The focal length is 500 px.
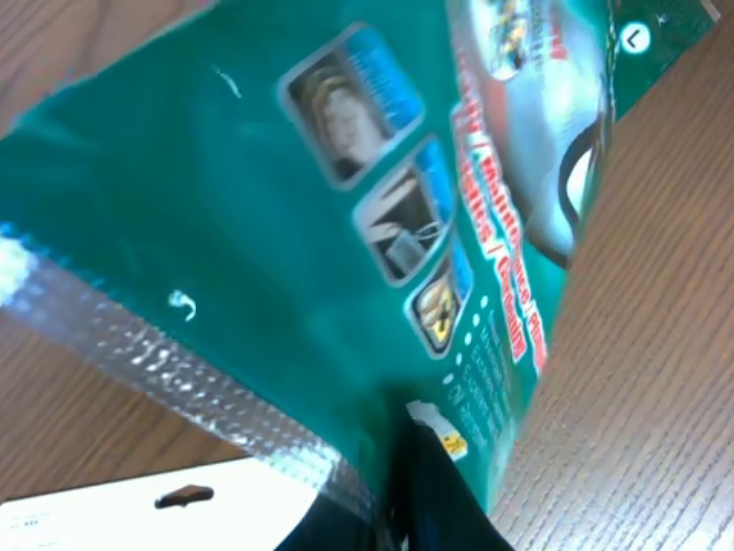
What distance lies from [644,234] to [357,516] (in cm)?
23.8

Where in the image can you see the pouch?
(286, 230)

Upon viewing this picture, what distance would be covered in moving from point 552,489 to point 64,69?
0.37 meters

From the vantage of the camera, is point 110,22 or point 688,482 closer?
point 688,482

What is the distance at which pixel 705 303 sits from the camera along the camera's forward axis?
0.23 meters

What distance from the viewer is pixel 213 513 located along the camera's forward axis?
0.24 metres

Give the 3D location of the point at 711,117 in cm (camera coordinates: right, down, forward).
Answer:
(18.9, -8.7, 25.8)

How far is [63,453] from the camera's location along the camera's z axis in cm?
26.5

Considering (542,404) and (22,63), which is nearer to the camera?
(542,404)

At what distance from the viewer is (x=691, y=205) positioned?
24.5cm

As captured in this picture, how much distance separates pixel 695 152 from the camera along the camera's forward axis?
0.833 feet

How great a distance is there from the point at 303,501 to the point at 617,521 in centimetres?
14.0

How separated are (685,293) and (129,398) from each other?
28.8cm

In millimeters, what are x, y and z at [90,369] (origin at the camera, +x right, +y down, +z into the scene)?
(-149, 51, 278)

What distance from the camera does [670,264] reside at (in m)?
0.24

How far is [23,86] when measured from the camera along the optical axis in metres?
0.33

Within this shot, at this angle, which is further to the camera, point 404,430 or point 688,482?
point 688,482

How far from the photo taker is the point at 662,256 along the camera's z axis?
9.44 inches
